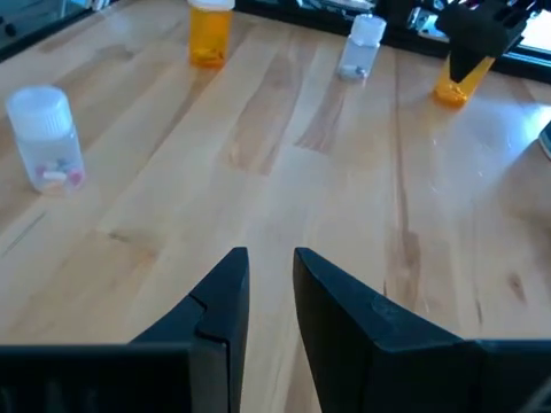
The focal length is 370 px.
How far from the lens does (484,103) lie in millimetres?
433

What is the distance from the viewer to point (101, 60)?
0.359 meters

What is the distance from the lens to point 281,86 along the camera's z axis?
1.252ft

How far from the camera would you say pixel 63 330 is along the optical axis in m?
0.168

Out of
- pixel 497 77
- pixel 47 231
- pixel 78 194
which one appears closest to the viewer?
pixel 47 231

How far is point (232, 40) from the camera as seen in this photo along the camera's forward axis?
445mm

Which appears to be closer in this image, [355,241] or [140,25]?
[355,241]

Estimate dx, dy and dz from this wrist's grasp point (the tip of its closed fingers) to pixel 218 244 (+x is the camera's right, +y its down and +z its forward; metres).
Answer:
(-0.036, 0.004, 0.113)

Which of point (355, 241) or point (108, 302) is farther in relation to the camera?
point (355, 241)

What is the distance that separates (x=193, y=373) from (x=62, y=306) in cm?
17.3

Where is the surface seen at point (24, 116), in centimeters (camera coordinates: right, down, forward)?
(-13.6, -4.9, 19.2)

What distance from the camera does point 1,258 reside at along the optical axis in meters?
0.188

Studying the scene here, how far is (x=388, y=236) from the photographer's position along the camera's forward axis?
0.834 ft

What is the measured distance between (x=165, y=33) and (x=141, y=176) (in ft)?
0.833

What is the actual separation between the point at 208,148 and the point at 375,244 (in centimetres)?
14.2

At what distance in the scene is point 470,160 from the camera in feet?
1.122

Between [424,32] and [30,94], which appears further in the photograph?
[424,32]

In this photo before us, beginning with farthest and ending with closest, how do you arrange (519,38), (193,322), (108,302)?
(519,38) > (108,302) > (193,322)

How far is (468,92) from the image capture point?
0.407m

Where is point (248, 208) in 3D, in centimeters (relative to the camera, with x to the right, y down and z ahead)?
(-1.9, 0.1, 25.0)

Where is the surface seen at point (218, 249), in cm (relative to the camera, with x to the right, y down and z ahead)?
(-3.4, 2.6, 22.1)

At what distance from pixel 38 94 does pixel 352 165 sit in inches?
8.82

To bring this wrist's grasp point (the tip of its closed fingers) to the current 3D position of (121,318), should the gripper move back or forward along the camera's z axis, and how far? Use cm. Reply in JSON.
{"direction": "forward", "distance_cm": 6.9}

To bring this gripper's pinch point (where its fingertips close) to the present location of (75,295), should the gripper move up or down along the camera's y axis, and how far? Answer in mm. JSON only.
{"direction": "down", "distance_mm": 26}

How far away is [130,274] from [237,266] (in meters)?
0.129

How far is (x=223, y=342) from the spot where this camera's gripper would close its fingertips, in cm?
5.2

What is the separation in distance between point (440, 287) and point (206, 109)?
0.230 m
